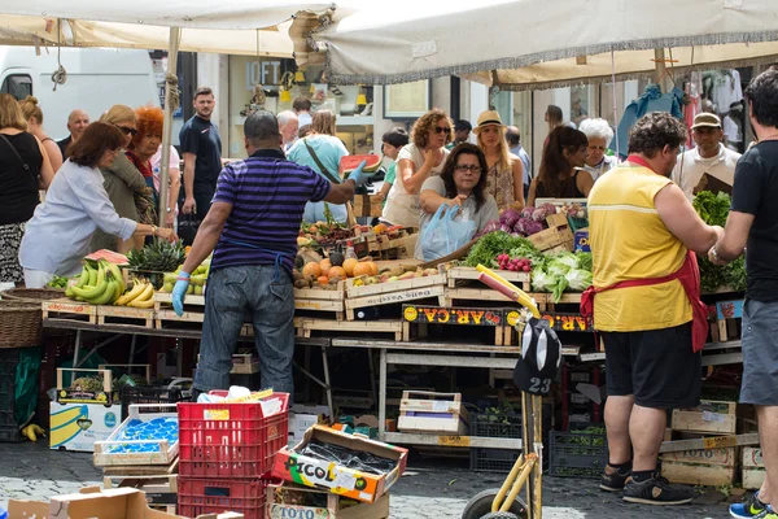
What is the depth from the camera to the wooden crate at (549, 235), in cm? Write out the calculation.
Opposite edges: (527, 238), (573, 238)
Physical size across the line of sight ≈ 29.5 cm
Size in pixels = 573 − 527 = 46 px
Focal length ≈ 1970 px
Depth = focal length × physical size / size in pixels = 1970 × 29.5 / 46 = 1263.4 cm
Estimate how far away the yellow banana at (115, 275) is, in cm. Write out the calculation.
Opposite edges: (107, 261), (122, 293)
Physical size across the line of sight ≈ 23.0 cm
Size in pixels = √((122 − 107)² + (293 − 261)²) = 35 px
Depth = focal length × physical size / size in pixels = 1970 × 23.0 / 35 = 1294.6 cm
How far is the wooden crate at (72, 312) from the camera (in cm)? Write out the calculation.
Opposite edges: (41, 308), (96, 312)
Physical size across the line of sight ≈ 36.8 cm
Size in pixels = √((96 − 41)² + (312 − 308)²) = 55 px
Depth = focal length × physical size / size in pixels = 1970 × 36.8 / 55 = 1318.1 cm
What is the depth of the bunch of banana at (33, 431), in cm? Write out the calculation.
Opposite edges: (21, 432), (45, 432)
Physical size across the line of sight ≈ 15.8 cm
Size in pixels = 45 − 21 = 24 px
Depth = focal length × physical size / size in pixels = 1970 × 15.8 / 24 = 1296.9 cm
